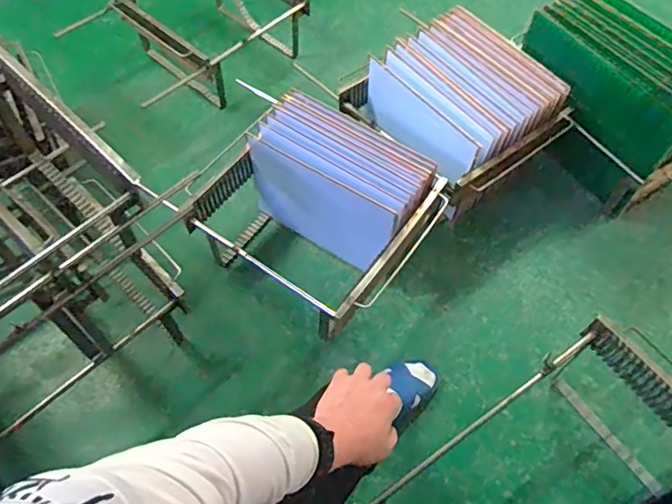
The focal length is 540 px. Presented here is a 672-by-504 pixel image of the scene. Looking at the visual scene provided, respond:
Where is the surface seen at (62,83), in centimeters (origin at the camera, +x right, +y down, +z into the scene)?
(-93.0, -57.2, 183.0)

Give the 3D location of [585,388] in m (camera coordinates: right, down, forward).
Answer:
(0.580, 0.318, 1.276)

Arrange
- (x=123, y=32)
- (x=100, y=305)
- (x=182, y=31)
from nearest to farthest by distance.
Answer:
(x=100, y=305)
(x=123, y=32)
(x=182, y=31)

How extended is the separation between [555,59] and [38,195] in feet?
4.46

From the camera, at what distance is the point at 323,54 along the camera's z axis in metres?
1.91

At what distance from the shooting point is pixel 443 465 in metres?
1.21

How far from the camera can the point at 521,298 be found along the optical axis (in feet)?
4.55

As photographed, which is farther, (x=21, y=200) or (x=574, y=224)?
(x=574, y=224)

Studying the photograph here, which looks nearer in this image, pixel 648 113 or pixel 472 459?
pixel 472 459

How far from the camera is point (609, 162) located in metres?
1.50

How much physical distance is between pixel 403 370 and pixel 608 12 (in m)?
1.11

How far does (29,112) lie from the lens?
3.970ft

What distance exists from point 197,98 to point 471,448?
1251 millimetres

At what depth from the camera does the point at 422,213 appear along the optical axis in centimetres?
125.3

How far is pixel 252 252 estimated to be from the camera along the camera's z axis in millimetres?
1462

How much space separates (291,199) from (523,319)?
2.171 ft

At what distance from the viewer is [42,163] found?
48.05 inches

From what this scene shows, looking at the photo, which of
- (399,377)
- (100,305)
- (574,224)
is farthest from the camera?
(574,224)

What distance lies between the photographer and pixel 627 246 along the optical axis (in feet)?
5.04

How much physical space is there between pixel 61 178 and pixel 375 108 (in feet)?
2.72

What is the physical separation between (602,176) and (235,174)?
3.302 feet

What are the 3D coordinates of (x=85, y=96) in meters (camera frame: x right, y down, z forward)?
(-0.851, -0.527, 1.829)

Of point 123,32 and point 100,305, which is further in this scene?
point 123,32
